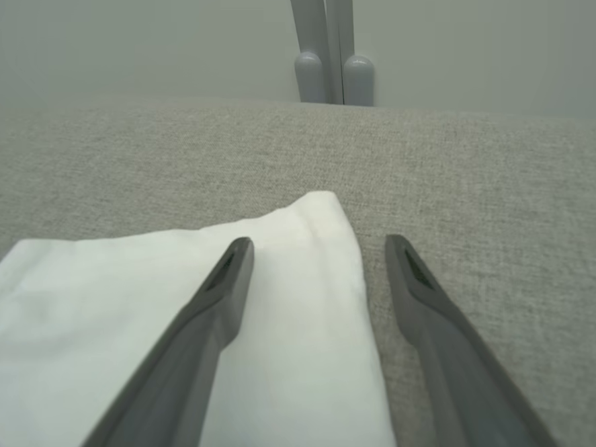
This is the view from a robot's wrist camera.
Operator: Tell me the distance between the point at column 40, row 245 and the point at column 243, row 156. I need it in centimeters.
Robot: Around 9.8 centimeters.
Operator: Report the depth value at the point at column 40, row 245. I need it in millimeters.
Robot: Around 142 millimeters.
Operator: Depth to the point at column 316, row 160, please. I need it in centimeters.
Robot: Around 16.4 centimeters.
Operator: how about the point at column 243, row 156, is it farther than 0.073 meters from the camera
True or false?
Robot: True.
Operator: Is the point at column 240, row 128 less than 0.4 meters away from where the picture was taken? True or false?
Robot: True.
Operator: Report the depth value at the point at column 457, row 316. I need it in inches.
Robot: Around 2.9 inches.
